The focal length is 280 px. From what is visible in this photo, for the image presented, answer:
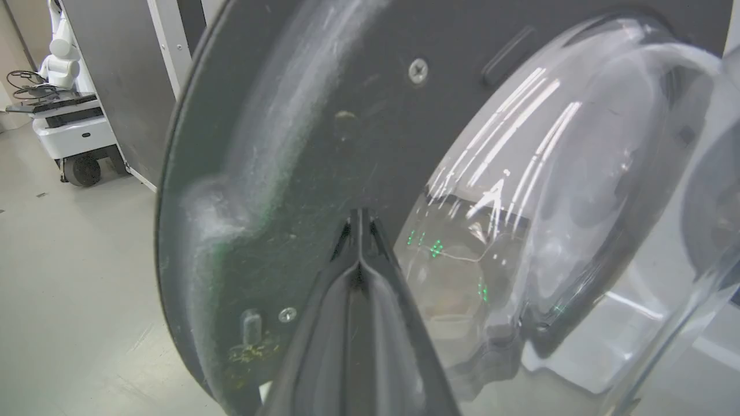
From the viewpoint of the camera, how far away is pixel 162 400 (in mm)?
555

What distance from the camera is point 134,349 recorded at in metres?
0.58

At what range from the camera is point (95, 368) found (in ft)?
1.83

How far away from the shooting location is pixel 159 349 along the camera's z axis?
57.4 centimetres

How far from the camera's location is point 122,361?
0.59 metres
